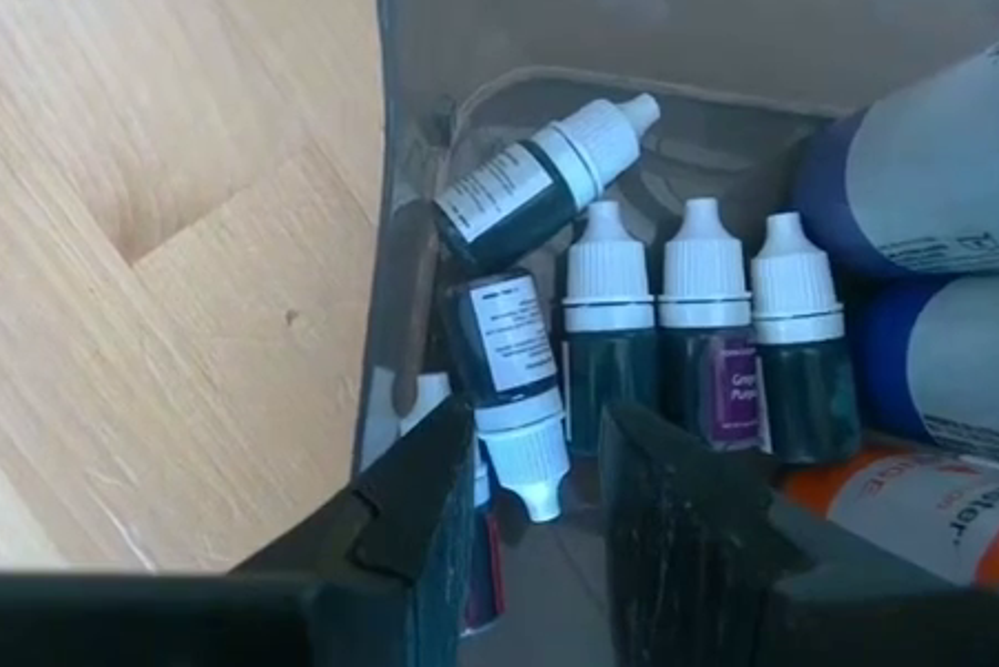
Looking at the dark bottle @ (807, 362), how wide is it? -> Probably around 15 millimeters.
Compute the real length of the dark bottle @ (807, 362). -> 48 millimeters, roughly.
